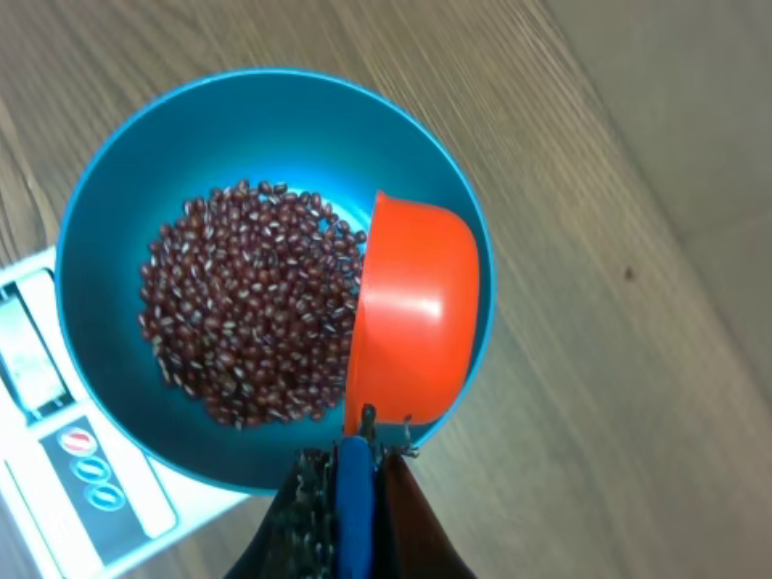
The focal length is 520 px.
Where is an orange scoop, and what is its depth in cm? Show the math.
Position in the image: (420, 279)
Opposite edges: (401, 421), (432, 206)
Span in pixels = √((432 - 401)² + (421 - 206)²) = 217 px
Actual span ≈ 5.5 cm
Depth = focal length × actual span / span in pixels = 520 × 5.5 / 217 = 13.2 cm
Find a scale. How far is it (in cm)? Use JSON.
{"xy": [102, 504], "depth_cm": 24.2}
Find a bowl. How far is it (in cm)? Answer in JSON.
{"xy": [277, 126], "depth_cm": 24.0}
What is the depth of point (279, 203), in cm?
26.3
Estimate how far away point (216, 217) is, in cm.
25.4
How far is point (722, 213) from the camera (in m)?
0.347
